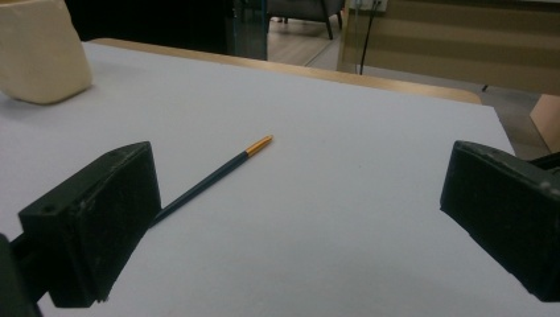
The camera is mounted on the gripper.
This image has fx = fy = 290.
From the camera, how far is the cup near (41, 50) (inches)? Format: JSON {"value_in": 13}
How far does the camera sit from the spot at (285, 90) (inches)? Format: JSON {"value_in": 16}
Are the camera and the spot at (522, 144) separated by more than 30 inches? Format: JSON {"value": true}
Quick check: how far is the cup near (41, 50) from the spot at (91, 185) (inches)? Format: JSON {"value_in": 15}
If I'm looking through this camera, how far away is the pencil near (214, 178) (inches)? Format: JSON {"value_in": 10}
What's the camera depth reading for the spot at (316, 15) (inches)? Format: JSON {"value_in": 127}
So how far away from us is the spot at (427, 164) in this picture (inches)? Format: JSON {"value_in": 10}
